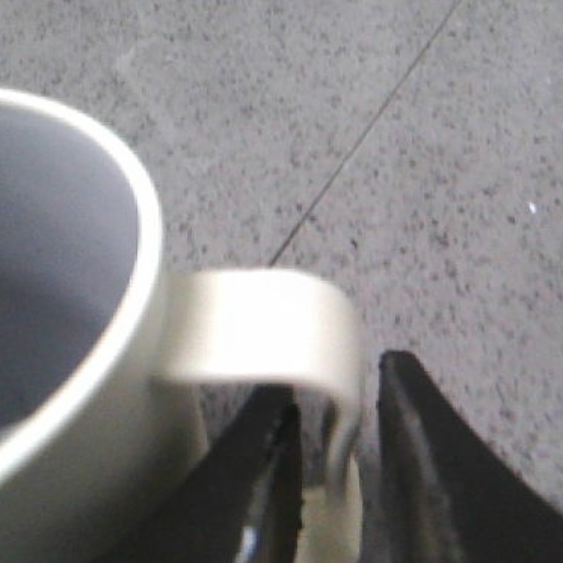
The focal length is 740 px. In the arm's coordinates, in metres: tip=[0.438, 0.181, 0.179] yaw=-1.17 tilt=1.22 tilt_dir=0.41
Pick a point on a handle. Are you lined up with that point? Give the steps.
Handle: at (263, 325)
Where the gripper would land if it went straight down: (345, 412)
Gap right in the image ≈ -0.010 m
Gap up in the image ≈ -0.005 m, after correcting for the viewing angle (in raw pixels, the point is above the landing spot)
Image right, in the arm's axes = (cos(yaw), sin(yaw)) = (cos(-1.17), sin(-1.17)) = (0.390, -0.921)
Image up, in the arm's axes = (-sin(yaw), cos(yaw)) = (0.921, 0.390)
Move = gap right · image right + gap up · image up = -0.010 · (0.390, -0.921) + (-0.005) · (0.921, 0.390) = (-0.009, 0.007) m
Target = tip + move = (0.438, 0.181) + (-0.009, 0.007) = (0.429, 0.188) m
Distance to move = √((-0.009)² + 0.007²) = 0.011 m
Lined up (within 0.02 m)? 0.011 < 0.02, so yes
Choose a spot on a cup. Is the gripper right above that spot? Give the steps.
Cup: at (0, 319)
Where the gripper would land if it went straight down: (345, 412)
Gap right in the image ≈ -0.067 m
Gap up in the image ≈ 0.029 m
Image right, in the arm's axes = (cos(yaw), sin(yaw)) = (cos(-1.17), sin(-1.17)) = (0.390, -0.921)
Image up, in the arm's axes = (-sin(yaw), cos(yaw)) = (0.921, 0.390)
Move = gap right · image right + gap up · image up = -0.067 · (0.390, -0.921) + 0.029 · (0.921, 0.390) = (0.001, 0.073) m
Target = tip + move = (0.438, 0.181) + (0.001, 0.073) = (0.439, 0.254) m
Distance to move = √(0.001² + 0.073²) = 0.073 m
Lined up (within 0.02 m)? 0.073 ≥ 0.02, so no
